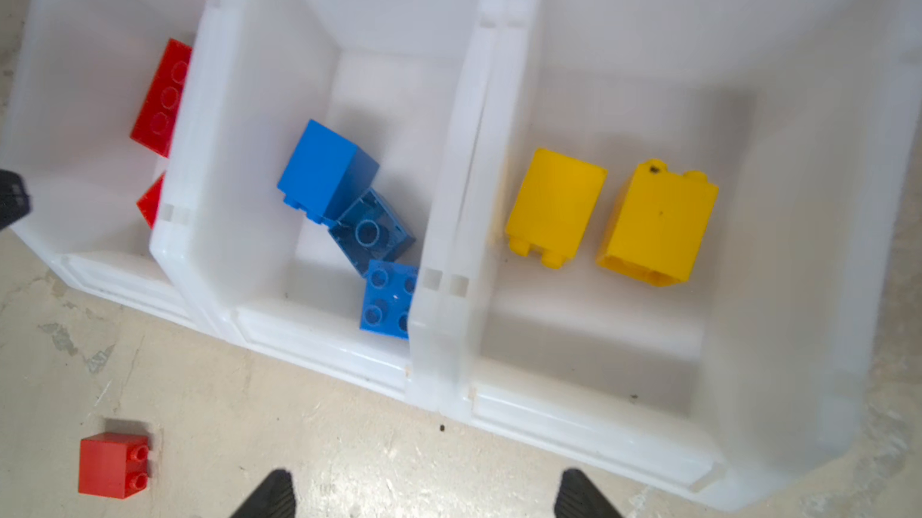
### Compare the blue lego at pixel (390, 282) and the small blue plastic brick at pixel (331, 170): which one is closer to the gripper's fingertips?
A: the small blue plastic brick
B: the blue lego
B: the blue lego

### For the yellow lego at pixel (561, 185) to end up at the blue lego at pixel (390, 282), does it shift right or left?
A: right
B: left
B: left

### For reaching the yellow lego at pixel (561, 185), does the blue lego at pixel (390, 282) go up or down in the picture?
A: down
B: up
B: up

